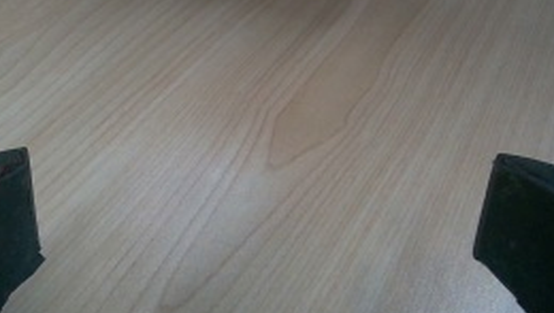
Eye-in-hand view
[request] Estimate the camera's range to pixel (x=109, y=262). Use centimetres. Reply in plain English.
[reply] From the viewpoint of this photo, pixel (x=109, y=262) is 12.7 cm away.
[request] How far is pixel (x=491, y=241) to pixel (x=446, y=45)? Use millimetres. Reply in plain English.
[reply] The real-world distance between pixel (x=491, y=241) and pixel (x=446, y=45) is approximately 130 mm.
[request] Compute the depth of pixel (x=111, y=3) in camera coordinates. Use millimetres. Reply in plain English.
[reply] Along the camera's viewing axis, pixel (x=111, y=3) is 214 mm out.
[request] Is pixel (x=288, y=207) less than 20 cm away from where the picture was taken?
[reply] Yep
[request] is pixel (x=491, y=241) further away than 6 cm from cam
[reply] Yep
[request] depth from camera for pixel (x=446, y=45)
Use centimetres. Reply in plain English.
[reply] The estimated depth of pixel (x=446, y=45) from the camera is 20.4 cm.
